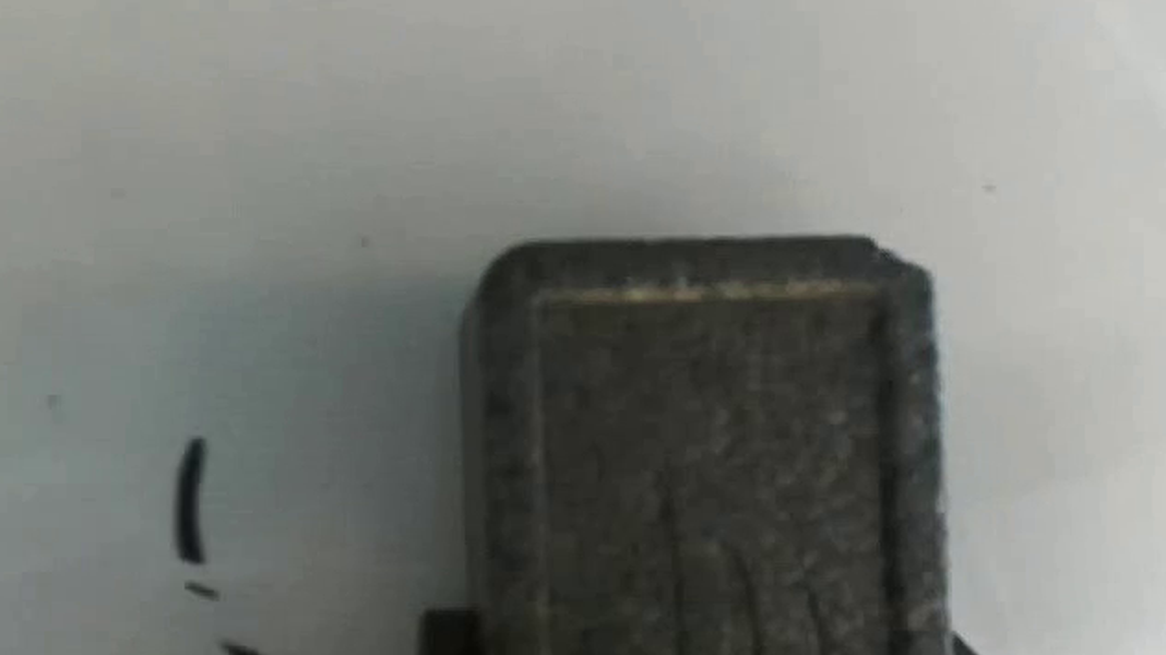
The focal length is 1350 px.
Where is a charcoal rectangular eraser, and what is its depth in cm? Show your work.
Position in the image: (694, 371)
Endpoints: (481, 627), (948, 608)
Apparent size = √((948 - 481)² + (627 - 608)²) = 467 px
Real size ≈ 4.8 cm
Distance = focal length · real size / apparent size = 1350 · 4.8 / 467 = 13.9 cm
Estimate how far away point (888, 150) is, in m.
0.179
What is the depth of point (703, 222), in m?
0.177
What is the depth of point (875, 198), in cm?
17.9
